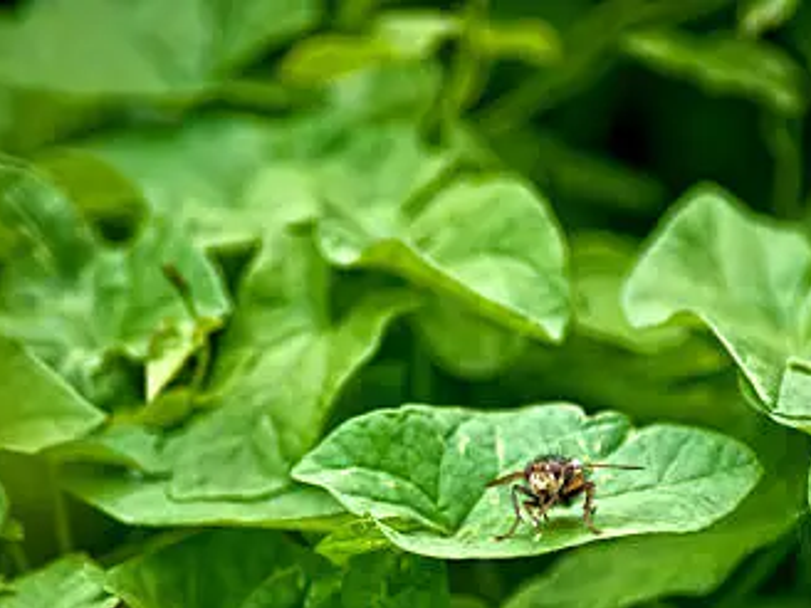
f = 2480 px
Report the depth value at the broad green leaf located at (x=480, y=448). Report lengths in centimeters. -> 28.8 cm from the camera.
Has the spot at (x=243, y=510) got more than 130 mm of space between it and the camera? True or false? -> true
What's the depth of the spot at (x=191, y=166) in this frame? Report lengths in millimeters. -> Around 372 mm.
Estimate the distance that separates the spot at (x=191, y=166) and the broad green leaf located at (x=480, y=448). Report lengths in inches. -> 4.2 in or so.
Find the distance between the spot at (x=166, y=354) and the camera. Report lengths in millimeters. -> The spot at (x=166, y=354) sits about 313 mm away.
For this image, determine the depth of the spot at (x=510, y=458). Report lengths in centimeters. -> It's roughly 28.8 cm from the lens.
